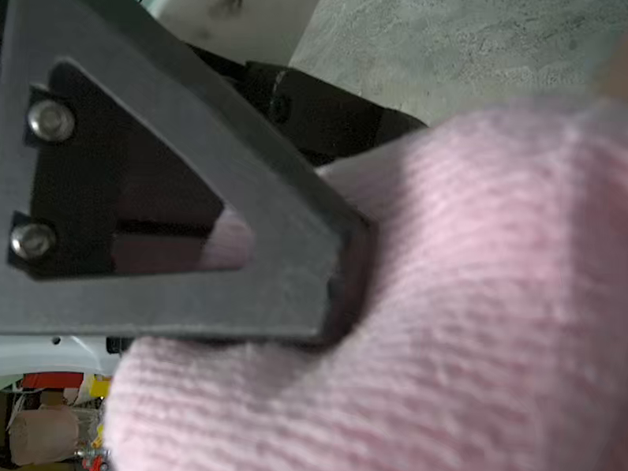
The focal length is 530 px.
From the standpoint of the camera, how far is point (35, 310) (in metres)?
0.10

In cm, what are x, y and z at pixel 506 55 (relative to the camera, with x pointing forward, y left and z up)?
(32.3, -11.3, 9.9)

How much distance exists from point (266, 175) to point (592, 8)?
0.908 ft

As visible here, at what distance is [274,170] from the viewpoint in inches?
3.07

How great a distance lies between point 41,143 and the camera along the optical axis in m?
0.10

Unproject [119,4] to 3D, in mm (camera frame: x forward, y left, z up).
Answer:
(98, 36, 40)

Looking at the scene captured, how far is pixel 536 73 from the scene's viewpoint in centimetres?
30.6

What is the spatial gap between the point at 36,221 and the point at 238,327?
55mm

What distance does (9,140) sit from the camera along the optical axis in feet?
0.34

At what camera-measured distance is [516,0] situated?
322 mm

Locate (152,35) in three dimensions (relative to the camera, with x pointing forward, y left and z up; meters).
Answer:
(0.094, 0.029, 0.033)

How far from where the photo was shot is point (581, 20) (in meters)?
0.29

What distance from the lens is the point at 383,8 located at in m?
0.41

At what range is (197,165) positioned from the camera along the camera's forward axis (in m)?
0.08
